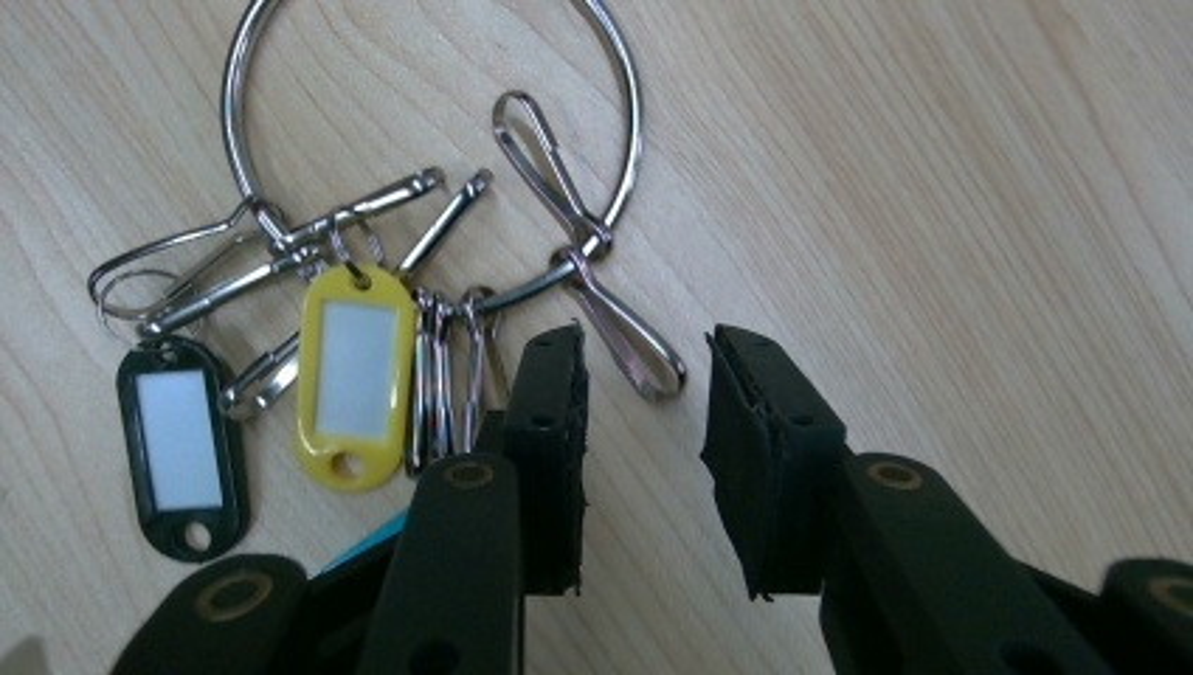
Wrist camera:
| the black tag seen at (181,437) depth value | 12.2cm |
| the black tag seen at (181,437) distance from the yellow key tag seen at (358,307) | 4.6cm |
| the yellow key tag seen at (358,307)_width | 2.1cm |
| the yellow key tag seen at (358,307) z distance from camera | 11.8cm |
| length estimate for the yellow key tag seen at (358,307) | 4.7cm |
